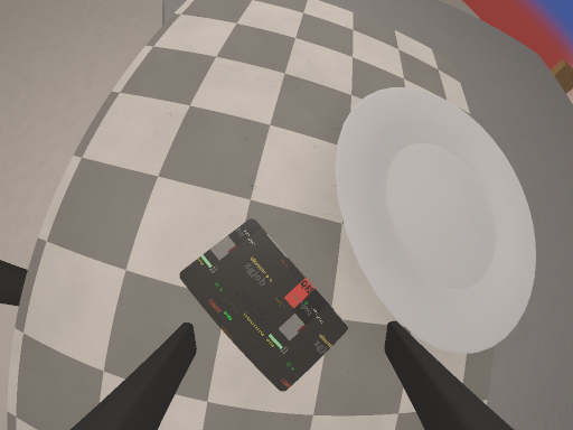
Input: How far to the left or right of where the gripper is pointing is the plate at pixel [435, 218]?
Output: right by 10.9 centimeters
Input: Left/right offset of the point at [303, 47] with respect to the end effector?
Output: right by 1.3 centimeters
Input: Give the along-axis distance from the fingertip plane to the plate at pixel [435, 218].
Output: about 10.0 centimeters
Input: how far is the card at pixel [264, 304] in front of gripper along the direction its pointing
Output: about 4.9 centimeters
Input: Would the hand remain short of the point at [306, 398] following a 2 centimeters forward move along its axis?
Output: yes
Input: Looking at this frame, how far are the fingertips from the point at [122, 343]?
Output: about 9.4 centimeters
